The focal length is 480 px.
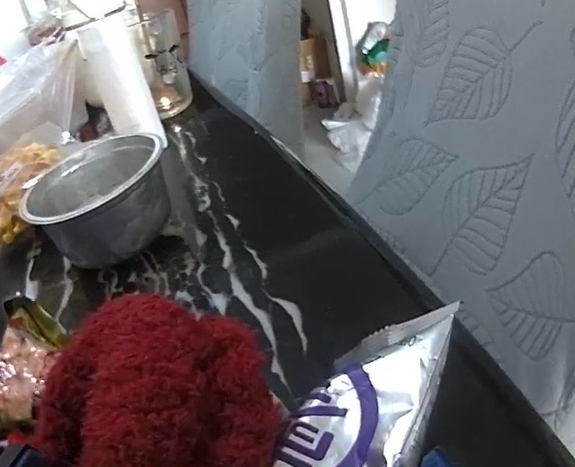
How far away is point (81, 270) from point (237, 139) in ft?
0.589

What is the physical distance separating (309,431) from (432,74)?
460 millimetres

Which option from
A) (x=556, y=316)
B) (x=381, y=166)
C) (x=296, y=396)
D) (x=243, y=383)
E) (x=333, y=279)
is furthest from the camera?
(x=381, y=166)

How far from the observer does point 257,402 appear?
0.117 metres

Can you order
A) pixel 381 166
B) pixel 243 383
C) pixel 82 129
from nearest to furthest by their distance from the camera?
pixel 243 383
pixel 82 129
pixel 381 166

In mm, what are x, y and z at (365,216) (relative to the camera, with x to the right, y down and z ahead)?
(99, -23, 607)

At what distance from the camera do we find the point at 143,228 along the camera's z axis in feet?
0.885

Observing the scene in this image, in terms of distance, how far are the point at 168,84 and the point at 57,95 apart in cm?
12.6

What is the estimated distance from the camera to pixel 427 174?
50.9 centimetres

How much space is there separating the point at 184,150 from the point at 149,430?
0.334 m

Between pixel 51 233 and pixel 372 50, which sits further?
pixel 372 50

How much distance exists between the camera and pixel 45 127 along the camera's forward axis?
1.228 ft

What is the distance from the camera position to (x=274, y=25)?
0.613 meters

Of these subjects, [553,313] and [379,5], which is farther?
[379,5]

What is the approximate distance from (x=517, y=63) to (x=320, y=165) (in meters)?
1.464

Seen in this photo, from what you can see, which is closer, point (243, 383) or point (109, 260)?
point (243, 383)

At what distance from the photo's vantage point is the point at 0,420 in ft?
0.501

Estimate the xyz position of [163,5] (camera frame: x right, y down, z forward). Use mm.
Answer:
(-959, -1934, 3568)

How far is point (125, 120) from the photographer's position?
0.393 meters

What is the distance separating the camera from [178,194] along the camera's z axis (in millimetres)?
343

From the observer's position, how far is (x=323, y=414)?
13.5cm

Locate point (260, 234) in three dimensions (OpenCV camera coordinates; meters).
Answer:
(-0.016, 0.001, 0.283)

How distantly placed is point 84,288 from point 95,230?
0.146ft
